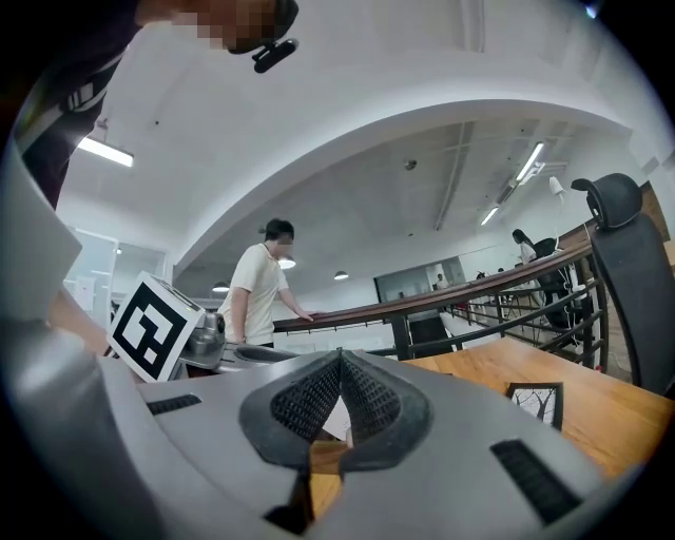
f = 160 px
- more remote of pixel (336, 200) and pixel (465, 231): pixel (465, 231)
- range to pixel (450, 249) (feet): 18
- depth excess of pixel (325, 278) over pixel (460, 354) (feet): 21
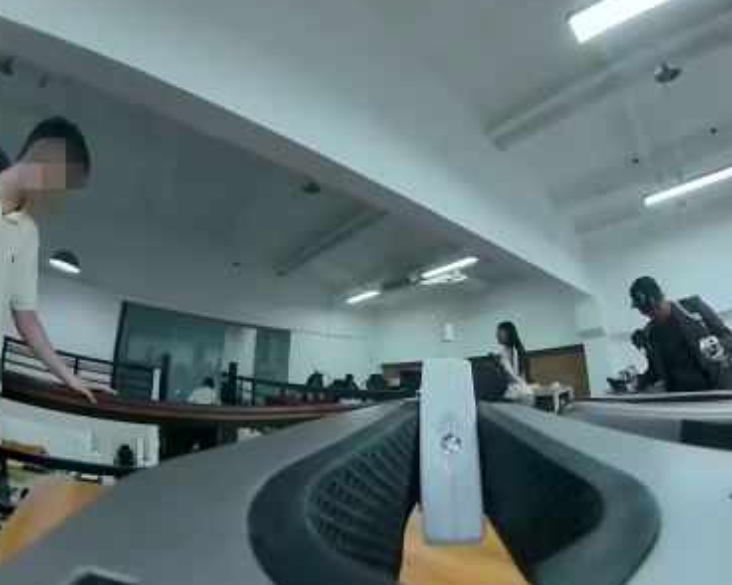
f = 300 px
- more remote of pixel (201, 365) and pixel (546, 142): pixel (201, 365)
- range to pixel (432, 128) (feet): 8
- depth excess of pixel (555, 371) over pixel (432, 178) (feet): 9
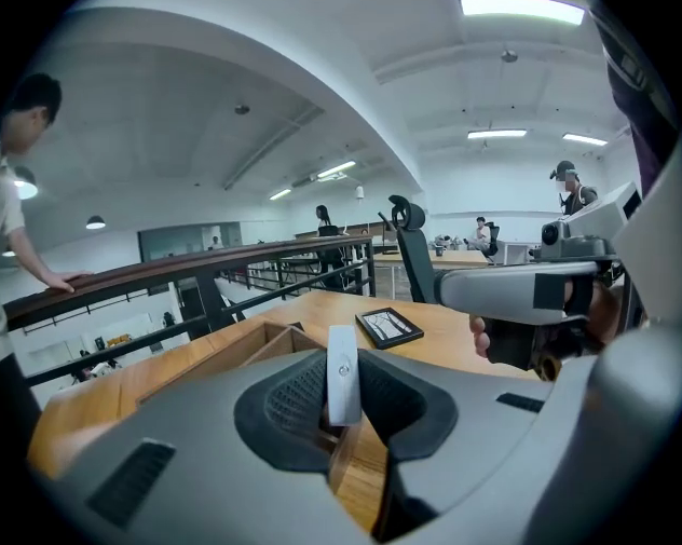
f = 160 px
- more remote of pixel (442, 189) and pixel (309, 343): pixel (442, 189)
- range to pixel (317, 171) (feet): 17
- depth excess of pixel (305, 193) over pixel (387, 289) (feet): 9
